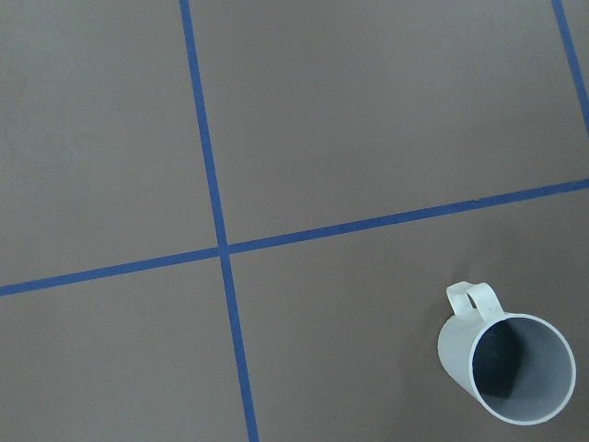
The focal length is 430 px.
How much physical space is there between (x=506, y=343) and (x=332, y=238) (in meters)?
0.197

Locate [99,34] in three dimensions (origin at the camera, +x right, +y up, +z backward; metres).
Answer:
(-0.219, 0.212, -0.480)

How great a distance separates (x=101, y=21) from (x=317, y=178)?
30.3cm

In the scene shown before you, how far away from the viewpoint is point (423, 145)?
1.473 ft

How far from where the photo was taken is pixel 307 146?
1.490 ft

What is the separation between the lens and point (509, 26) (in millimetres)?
459

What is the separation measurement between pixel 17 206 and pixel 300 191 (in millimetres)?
307

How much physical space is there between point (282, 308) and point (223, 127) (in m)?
0.202

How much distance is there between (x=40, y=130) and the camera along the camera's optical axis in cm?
47.0

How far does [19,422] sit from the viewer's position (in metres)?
0.436

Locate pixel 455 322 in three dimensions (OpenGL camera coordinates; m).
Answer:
(0.149, -0.093, -0.399)

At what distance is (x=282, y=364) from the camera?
1.412 ft

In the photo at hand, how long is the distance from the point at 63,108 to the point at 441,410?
0.507 m

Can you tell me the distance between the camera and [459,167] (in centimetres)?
44.5

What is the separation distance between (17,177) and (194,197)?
19.7cm

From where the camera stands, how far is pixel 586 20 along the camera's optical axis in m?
0.455

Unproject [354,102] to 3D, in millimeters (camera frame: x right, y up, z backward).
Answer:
(64, 129, -457)

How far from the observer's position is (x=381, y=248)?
1.440 ft

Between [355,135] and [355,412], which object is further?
[355,135]

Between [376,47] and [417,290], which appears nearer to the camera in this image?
[417,290]
